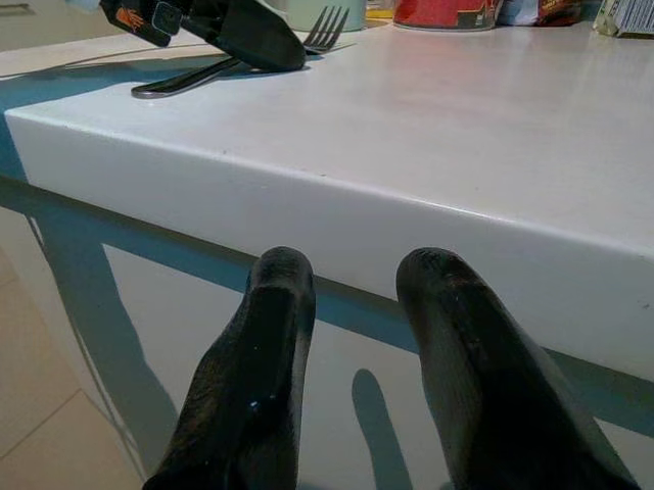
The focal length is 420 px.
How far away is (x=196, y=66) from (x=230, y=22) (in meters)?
0.06

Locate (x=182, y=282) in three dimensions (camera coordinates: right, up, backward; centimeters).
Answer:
(-7.7, -2.1, -21.8)

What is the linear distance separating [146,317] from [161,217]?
11.1 centimetres

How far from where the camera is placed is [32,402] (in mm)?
901

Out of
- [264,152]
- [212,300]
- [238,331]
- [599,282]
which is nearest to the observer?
[238,331]

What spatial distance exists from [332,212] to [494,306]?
6.1cm

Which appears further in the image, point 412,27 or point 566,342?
point 412,27

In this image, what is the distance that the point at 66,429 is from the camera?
0.86 metres

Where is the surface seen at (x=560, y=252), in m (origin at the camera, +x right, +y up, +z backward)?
(0.057, -0.002, -0.100)

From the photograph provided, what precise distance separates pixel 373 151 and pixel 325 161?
0.061 ft

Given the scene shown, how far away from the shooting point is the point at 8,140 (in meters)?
0.20

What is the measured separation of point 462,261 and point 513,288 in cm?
1.9

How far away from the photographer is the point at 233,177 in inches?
5.56

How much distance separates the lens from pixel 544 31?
436 mm

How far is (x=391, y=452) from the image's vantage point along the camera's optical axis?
0.20 metres

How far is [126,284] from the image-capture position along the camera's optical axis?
244 mm

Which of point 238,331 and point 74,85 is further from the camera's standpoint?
point 74,85

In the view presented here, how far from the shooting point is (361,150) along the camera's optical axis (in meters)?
0.14

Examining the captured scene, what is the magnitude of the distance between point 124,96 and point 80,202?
6.2cm

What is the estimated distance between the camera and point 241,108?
0.606ft

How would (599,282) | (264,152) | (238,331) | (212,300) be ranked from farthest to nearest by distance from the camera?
(212,300)
(264,152)
(599,282)
(238,331)

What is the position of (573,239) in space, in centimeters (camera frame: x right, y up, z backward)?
(5.9, 0.1, -9.8)
